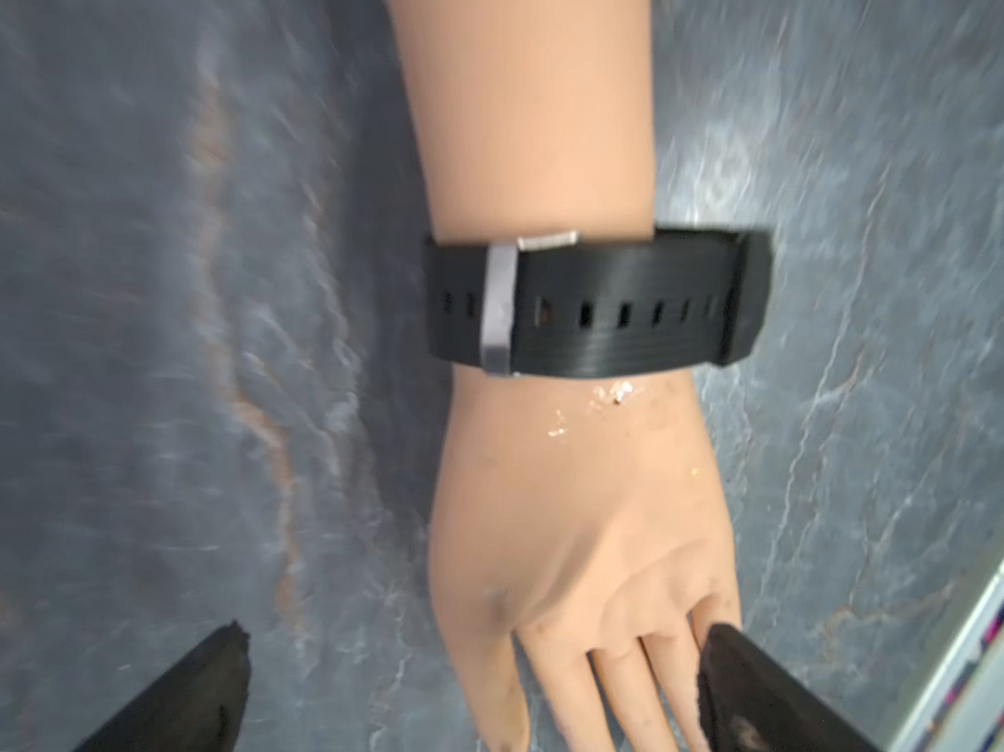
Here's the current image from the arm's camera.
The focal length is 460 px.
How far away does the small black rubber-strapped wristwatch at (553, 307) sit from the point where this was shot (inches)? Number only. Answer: 3.4
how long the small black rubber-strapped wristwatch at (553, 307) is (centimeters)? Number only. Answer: 7.2
